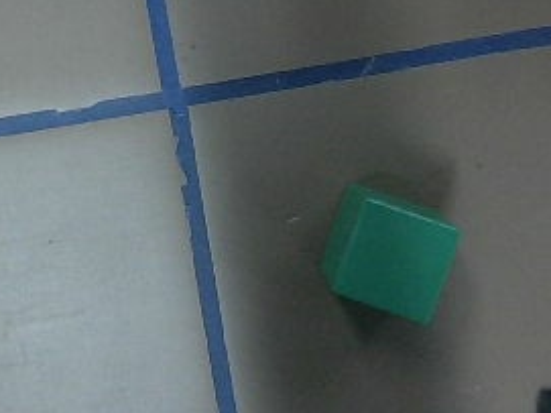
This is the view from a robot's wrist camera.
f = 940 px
how wide is the green block, more than 12 centimetres?
Answer:
no
